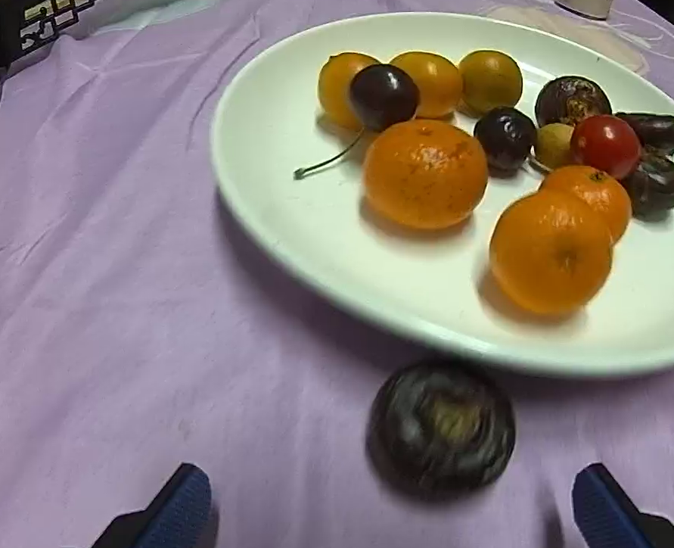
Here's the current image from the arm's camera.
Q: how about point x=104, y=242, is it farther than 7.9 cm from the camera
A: yep
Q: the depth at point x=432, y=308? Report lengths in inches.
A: 5.9
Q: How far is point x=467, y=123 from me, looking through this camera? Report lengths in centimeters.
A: 22.8
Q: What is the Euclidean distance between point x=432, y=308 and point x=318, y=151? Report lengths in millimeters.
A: 98
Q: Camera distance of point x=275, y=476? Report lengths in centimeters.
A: 12.5
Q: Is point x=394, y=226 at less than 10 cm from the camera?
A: nope
